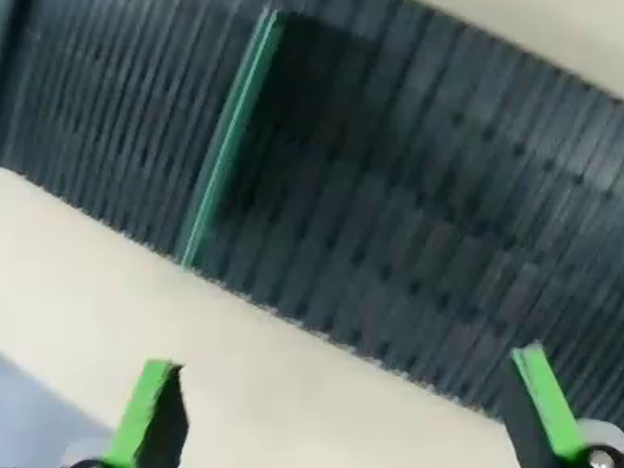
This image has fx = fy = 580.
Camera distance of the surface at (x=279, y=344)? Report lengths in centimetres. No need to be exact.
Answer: 33 cm
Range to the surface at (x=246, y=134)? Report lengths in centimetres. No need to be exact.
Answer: 29 cm
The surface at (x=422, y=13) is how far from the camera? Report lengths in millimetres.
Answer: 250 mm
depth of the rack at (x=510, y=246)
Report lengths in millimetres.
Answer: 267 mm
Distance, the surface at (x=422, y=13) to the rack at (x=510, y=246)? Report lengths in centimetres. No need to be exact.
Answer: 12 cm
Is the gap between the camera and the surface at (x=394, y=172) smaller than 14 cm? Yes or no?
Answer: no
